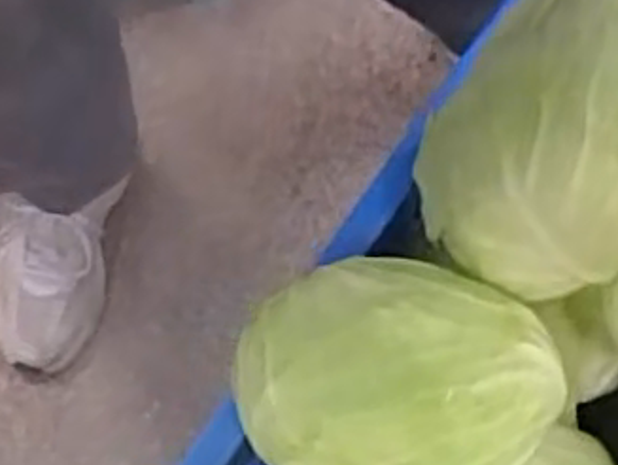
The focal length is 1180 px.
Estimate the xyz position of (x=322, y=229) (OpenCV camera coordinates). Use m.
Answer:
(0.012, -0.003, 1.160)

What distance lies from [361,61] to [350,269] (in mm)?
568

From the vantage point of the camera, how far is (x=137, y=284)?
44.51 inches

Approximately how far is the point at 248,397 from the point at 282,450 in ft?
0.122

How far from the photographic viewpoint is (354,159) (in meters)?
1.177

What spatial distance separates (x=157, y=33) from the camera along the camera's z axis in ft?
4.046

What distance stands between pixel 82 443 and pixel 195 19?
459 millimetres

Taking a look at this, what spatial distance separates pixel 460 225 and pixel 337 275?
0.246ft

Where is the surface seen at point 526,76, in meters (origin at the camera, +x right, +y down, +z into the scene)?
(0.120, -0.086, 0.668)

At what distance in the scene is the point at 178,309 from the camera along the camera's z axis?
1.121m

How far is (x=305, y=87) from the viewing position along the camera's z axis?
47.87 inches

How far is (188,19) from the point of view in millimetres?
1240

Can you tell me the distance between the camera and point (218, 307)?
1122mm

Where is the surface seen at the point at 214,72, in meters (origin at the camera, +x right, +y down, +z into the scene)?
(-0.099, -0.166, 1.227)

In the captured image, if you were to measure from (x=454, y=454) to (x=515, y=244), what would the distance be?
0.123 meters

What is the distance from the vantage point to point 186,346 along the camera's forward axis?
3.639ft

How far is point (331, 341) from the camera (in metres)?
0.633
